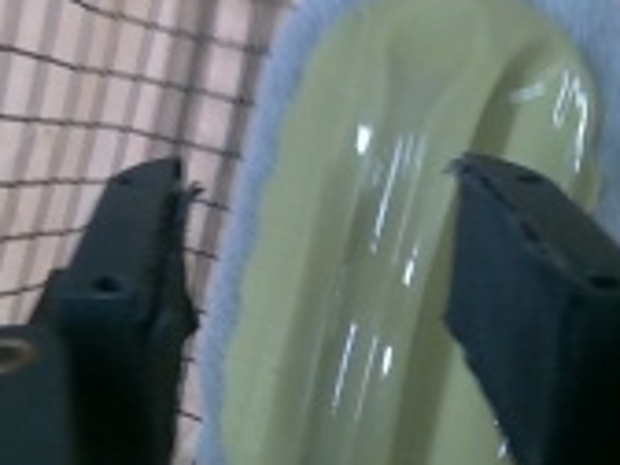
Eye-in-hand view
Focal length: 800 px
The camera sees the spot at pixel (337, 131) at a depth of fifteen centimetres.
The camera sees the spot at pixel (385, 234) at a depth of fifteen centimetres.
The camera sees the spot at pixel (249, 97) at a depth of twenty centimetres.
